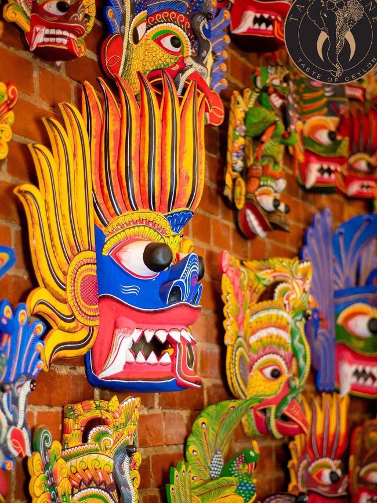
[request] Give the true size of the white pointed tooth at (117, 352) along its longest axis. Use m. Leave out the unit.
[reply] 0.094
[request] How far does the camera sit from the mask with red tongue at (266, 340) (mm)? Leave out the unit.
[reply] 2794
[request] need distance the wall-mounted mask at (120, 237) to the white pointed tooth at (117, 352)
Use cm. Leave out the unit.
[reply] 21.5
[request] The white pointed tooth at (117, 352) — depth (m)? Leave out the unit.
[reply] 2.219
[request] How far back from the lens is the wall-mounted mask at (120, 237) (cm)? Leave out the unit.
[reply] 226.6
